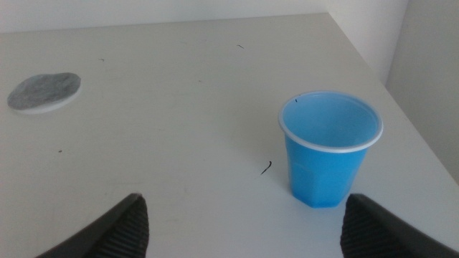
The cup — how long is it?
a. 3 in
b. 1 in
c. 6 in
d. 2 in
a. 3 in
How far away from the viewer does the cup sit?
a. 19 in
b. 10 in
b. 10 in
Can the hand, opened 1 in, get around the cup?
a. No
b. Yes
a. No
